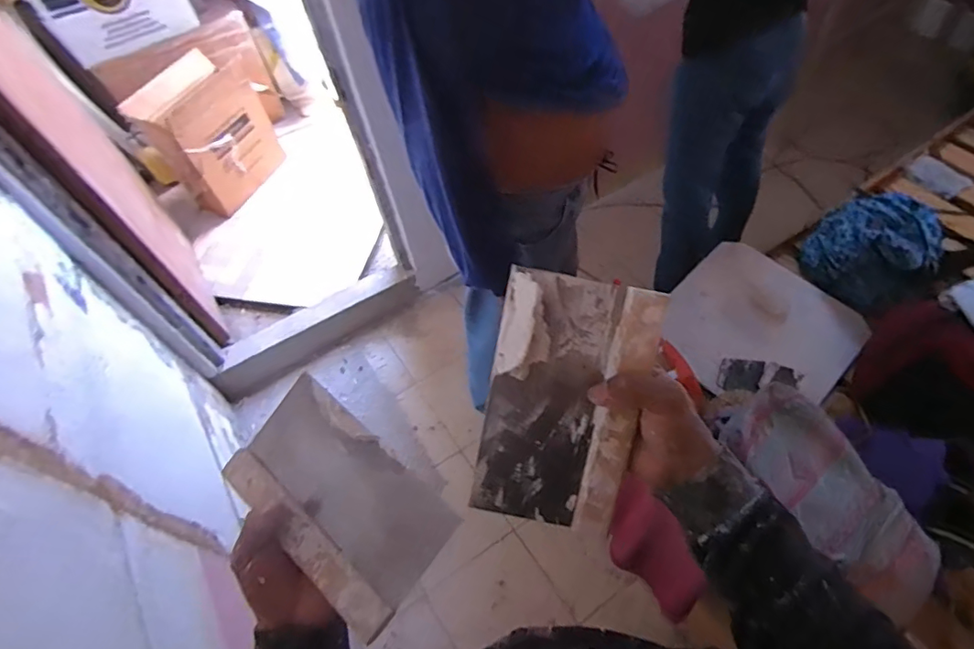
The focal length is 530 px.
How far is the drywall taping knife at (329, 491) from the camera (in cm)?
44.5
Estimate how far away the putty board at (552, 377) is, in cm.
40.8
